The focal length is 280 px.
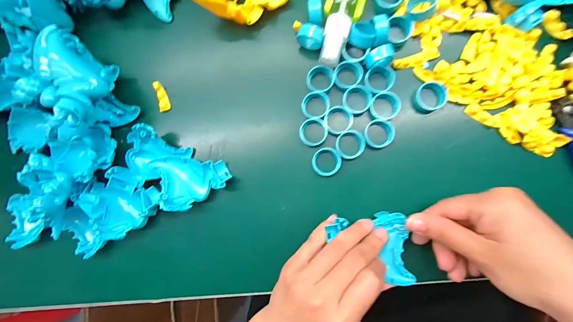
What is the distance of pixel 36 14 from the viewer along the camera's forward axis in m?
0.265

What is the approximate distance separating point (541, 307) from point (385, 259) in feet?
0.325

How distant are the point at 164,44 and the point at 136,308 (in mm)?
782

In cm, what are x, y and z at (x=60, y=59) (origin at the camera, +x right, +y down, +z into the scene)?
(-19.9, -8.9, 24.3)

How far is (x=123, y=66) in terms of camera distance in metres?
0.291

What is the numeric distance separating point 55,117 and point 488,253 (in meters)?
0.358

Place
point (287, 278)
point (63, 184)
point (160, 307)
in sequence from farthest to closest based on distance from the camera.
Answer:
point (160, 307) → point (63, 184) → point (287, 278)

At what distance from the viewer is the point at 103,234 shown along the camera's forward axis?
268 mm

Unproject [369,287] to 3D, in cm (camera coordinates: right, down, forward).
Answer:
(6.0, 9.2, 20.1)

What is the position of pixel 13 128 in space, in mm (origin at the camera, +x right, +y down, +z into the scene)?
(-297, -36, 301)

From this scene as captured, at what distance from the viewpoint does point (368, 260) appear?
21.8 cm

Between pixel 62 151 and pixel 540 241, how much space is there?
40.2 centimetres

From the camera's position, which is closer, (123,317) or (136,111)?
(136,111)

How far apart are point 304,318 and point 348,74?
225 mm

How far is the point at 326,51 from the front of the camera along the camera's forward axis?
9.95 inches

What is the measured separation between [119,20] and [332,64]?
9.47 inches

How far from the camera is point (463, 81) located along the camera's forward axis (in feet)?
0.816

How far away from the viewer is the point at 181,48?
0.300 meters

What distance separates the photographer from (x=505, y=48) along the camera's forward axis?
9.39 inches

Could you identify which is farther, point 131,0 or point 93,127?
point 131,0

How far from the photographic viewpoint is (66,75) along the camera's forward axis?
243mm

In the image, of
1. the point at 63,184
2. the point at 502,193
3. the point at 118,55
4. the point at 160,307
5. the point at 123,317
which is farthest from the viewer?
the point at 160,307

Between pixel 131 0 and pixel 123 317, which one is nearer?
pixel 131 0
